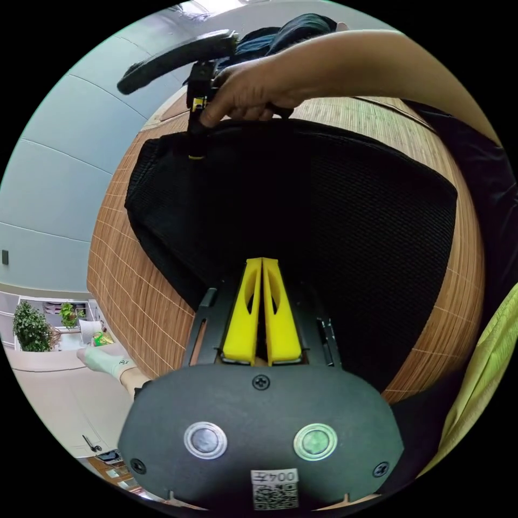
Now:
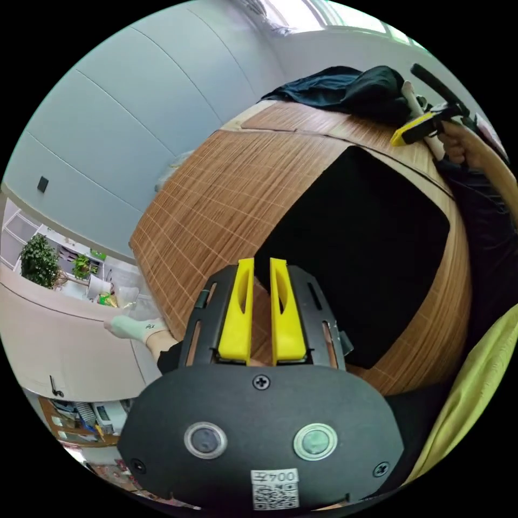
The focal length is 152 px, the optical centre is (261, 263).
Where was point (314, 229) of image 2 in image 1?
[224, 224]
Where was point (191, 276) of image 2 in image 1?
[136, 313]
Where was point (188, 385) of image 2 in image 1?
on the gripper
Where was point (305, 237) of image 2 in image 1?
[211, 244]
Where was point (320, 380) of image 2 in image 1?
on the gripper
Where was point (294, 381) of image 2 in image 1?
on the gripper
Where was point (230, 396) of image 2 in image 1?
on the gripper
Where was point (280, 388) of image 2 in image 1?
on the gripper
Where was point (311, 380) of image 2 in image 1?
on the gripper
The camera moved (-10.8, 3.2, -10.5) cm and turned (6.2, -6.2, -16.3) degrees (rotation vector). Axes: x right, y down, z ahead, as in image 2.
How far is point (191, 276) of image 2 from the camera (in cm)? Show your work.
Match in image 1: (136, 313)
Lens distortion: too large to triangulate
Depth ~ 42.9 cm
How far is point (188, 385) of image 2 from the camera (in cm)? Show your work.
Match in image 1: it moves with the camera, so can't triangulate
Depth ~ 4.2 cm
